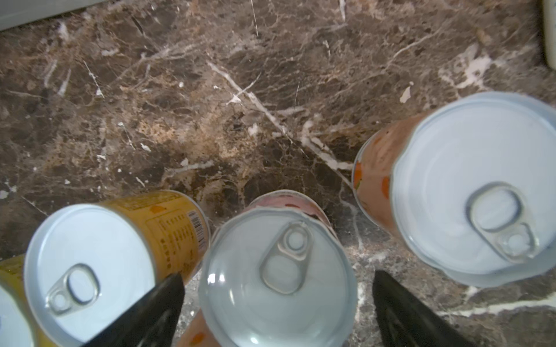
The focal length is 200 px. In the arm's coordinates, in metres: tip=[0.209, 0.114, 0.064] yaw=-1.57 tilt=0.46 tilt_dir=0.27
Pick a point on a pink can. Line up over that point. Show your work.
Pink can: pixel (276, 270)
Where the gripper would land: (275, 282)
Offset right in the image ~ 0.002 m
Offset up in the image ~ 0.010 m
Image right, in the arm's axes = (cos(yaw), sin(yaw)) = (cos(-1.57), sin(-1.57)) = (0.001, -1.000)
Image up, in the arm's axes = (-sin(yaw), cos(yaw)) = (1.000, 0.001)
Move = offset right * image right + offset up * image up = 0.002 * (0.001, -1.000) + 0.010 * (1.000, 0.001) = (0.010, -0.002) m
New position = tip + move = (0.209, 0.114) + (0.010, -0.002) = (0.219, 0.112) m
Distance to move = sqrt(0.010**2 + (-0.002)**2) = 0.010 m
Lined up already (within 0.02 m)? 0.010 < 0.02, so yes
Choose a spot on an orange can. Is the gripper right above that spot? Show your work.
Orange can: pixel (469, 195)
Where the gripper would land: (275, 282)
Offset right in the image ~ 0.082 m
Offset up in the image ~ 0.041 m
Image right, in the arm's axes = (cos(yaw), sin(yaw)) = (cos(-1.57), sin(-1.57)) = (0.001, -1.000)
Image up, in the arm's axes = (-sin(yaw), cos(yaw)) = (1.000, 0.001)
Move = offset right * image right + offset up * image up = 0.082 * (0.001, -1.000) + 0.041 * (1.000, 0.001) = (0.041, -0.082) m
New position = tip + move = (0.209, 0.114) + (0.041, -0.082) = (0.250, 0.032) m
Distance to move = sqrt(0.041**2 + (-0.082)**2) = 0.092 m
Lined up (within 0.02 m)? 0.092 >= 0.02, so no
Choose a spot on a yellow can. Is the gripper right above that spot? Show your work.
Yellow can: pixel (105, 255)
Where the gripper would land: (275, 282)
Offset right in the image ~ -0.088 m
Offset up in the image ~ 0.009 m
Image right, in the arm's axes = (cos(yaw), sin(yaw)) = (cos(-1.57), sin(-1.57)) = (0.001, -1.000)
Image up, in the arm's axes = (-sin(yaw), cos(yaw)) = (1.000, 0.001)
Move = offset right * image right + offset up * image up = -0.088 * (0.001, -1.000) + 0.009 * (1.000, 0.001) = (0.009, 0.088) m
New position = tip + move = (0.209, 0.114) + (0.009, 0.088) = (0.218, 0.202) m
Distance to move = sqrt(0.009**2 + 0.088**2) = 0.088 m
Lined up (within 0.02 m)? 0.088 >= 0.02, so no
